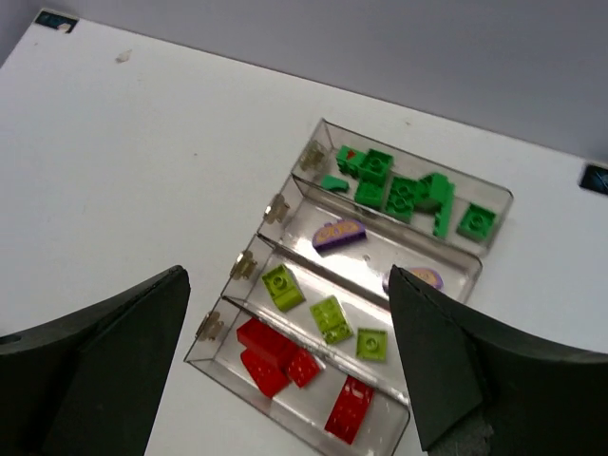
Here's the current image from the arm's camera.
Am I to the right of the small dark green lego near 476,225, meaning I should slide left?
nope

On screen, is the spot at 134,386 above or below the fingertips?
below

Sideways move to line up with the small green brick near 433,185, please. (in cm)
14.5 cm to the right

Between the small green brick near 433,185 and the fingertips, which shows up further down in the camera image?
the fingertips

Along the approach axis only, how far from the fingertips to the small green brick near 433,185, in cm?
21.4 cm

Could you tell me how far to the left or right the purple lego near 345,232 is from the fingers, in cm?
5.2 cm to the right

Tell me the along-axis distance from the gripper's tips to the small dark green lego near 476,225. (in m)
0.184 m

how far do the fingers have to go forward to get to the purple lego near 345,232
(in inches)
7.5 in

